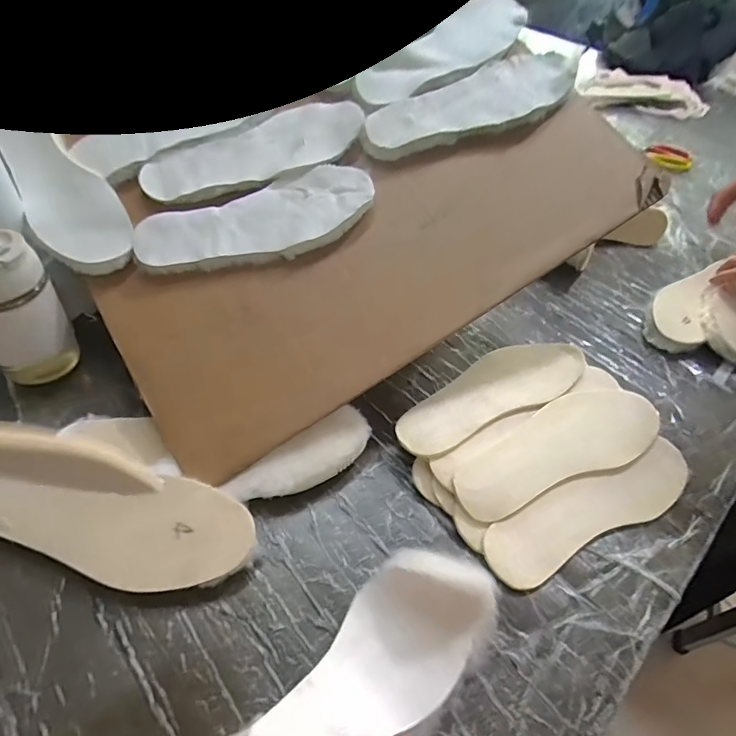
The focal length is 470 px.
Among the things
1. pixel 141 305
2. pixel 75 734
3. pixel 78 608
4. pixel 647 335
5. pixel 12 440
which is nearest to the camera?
pixel 12 440

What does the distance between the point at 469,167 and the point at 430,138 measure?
0.188 ft

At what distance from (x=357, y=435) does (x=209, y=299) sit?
0.674 ft

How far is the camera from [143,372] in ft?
1.502

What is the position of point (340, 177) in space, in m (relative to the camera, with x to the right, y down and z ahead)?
(-0.029, -0.206, 0.508)

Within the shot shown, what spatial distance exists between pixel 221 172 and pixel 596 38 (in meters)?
0.735

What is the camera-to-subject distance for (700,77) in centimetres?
124.2

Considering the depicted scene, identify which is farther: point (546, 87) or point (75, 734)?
point (546, 87)

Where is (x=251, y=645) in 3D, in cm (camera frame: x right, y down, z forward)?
(-9.1, 21.8, 36.9)

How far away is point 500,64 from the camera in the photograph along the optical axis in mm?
546

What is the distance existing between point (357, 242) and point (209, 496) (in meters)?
0.293

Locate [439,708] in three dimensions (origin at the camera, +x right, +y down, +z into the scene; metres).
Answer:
(0.051, 0.244, 0.337)

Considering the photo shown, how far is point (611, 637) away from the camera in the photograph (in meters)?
0.384

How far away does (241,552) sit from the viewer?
0.392 m

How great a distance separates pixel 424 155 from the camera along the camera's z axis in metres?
0.530

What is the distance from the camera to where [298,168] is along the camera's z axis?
521 mm

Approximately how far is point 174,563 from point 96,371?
0.266m

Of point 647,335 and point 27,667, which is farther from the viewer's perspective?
point 647,335

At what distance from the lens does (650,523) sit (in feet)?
1.499

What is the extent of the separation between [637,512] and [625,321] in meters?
0.295

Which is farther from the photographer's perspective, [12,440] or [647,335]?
[647,335]

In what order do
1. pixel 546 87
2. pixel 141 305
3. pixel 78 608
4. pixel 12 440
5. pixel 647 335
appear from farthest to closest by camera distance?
1. pixel 647 335
2. pixel 546 87
3. pixel 141 305
4. pixel 78 608
5. pixel 12 440

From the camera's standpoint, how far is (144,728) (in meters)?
0.330
